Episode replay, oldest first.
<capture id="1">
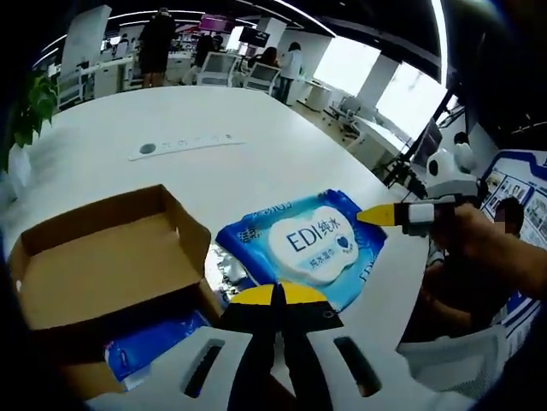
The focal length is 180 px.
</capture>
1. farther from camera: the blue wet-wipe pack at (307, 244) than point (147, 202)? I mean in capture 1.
Nope.
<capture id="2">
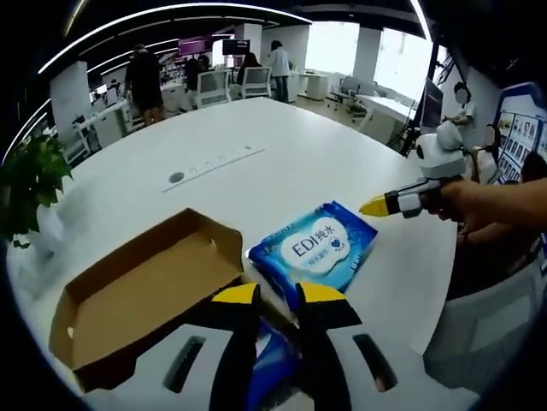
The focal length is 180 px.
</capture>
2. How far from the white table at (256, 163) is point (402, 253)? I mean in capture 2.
38.7 centimetres.
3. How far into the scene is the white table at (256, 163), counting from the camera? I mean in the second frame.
44.0 centimetres.
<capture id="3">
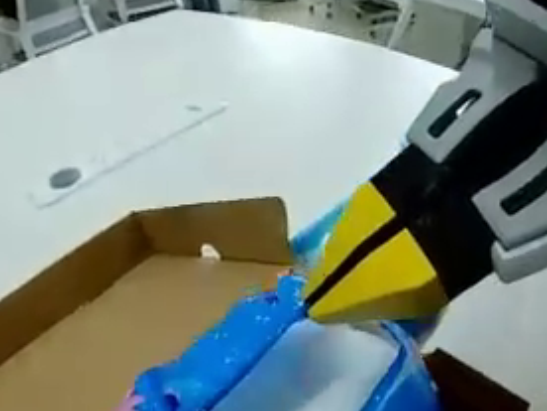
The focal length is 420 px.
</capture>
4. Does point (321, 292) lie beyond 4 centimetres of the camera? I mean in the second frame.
Yep.
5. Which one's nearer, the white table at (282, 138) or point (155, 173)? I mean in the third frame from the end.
Point (155, 173).
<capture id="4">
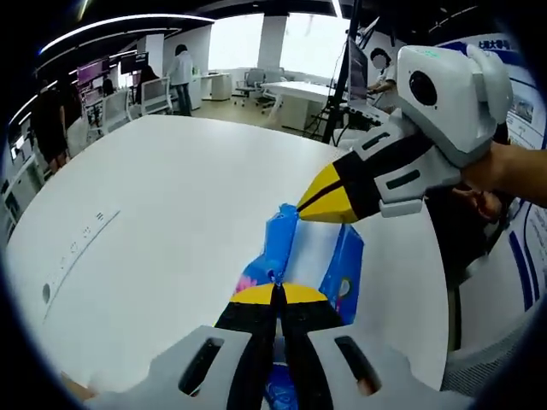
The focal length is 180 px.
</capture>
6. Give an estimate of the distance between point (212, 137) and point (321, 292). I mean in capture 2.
57.9 centimetres.
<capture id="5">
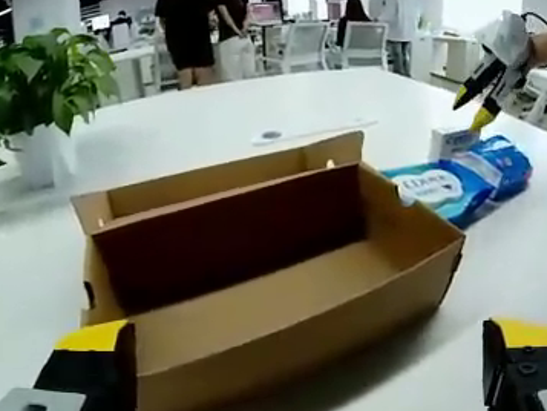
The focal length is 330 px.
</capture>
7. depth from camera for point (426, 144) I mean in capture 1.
56.3 centimetres.
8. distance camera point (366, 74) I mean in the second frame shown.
343.2 centimetres.
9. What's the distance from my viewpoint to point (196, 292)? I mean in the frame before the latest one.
16.5 centimetres.
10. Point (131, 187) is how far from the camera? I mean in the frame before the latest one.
26.6 centimetres.
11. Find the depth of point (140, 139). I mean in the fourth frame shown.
42.5 centimetres.
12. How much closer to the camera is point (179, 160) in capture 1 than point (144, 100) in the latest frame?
71.6 centimetres.
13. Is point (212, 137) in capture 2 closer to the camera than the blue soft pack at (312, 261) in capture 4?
Nope.
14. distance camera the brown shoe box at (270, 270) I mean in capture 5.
33.9 centimetres.
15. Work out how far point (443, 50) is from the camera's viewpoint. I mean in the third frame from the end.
271.5 centimetres.
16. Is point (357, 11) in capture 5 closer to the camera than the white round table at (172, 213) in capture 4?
Nope.
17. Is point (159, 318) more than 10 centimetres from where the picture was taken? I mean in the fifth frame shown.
Yep.
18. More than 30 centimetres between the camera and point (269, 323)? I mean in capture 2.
Nope.
